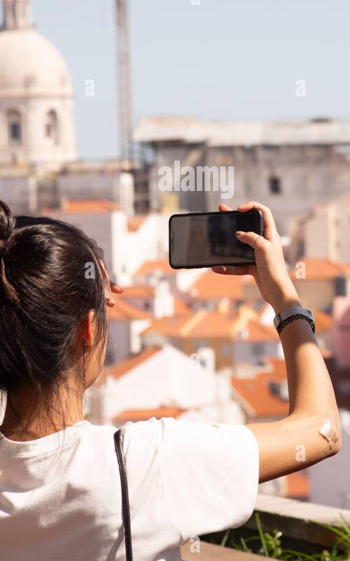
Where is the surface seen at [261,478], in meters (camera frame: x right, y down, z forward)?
(0.13, 0.30, 1.98)

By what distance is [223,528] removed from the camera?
2.01 meters

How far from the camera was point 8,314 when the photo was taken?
78.7 inches

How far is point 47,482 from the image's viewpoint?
6.43 ft

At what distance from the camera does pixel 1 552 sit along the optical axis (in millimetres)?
2004

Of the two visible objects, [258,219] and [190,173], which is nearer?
[258,219]

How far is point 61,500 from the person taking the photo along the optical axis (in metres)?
1.95

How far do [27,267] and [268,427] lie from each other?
1.45ft

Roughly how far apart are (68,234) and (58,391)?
25cm

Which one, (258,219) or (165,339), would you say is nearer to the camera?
(258,219)

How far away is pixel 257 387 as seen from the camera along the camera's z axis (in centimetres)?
5350

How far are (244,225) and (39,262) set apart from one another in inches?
16.1

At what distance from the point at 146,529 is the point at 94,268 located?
0.41 meters

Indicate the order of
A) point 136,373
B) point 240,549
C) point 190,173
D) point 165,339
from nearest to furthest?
point 240,549 < point 190,173 < point 136,373 < point 165,339

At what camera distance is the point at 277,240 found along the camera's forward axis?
228cm

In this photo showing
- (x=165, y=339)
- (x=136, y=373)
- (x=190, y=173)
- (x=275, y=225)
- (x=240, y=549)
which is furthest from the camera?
(x=165, y=339)

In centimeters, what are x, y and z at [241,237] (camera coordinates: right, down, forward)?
(11, -7, 222)

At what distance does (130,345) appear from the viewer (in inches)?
2630

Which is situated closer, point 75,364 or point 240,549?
point 75,364

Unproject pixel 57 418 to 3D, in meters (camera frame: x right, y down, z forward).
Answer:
(-0.18, 0.21, 2.03)

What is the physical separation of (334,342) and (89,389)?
61.1m

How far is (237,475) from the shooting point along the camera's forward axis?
1.94 meters

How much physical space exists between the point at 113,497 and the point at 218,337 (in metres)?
63.7
